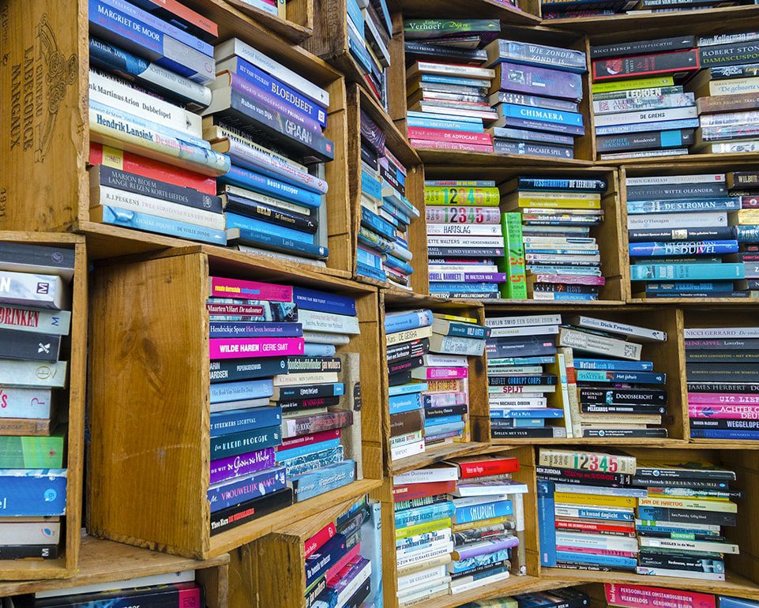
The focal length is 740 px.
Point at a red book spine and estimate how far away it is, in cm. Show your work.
Pixel: (149, 169)
Edge pixels: (89, 152), (216, 188)
Size in pixels = sqrt((216 - 89)^2 + (188 - 152)^2) = 132 px
Physical size: about 21.2 cm
Distance = focal length * physical size / size in pixels = 740 * 21.2 / 132 = 118.8 cm
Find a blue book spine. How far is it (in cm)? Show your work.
Pixel: (162, 225)
Edge pixels: (100, 208), (225, 239)
Size in pixels = sqrt((225 - 100)^2 + (239 - 208)^2) = 129 px
Physical size: about 20.0 cm
Distance = focal length * physical size / size in pixels = 740 * 20.0 / 129 = 114.7 cm
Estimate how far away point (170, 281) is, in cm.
114.9
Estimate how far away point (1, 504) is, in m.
1.030
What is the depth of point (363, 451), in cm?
161.8
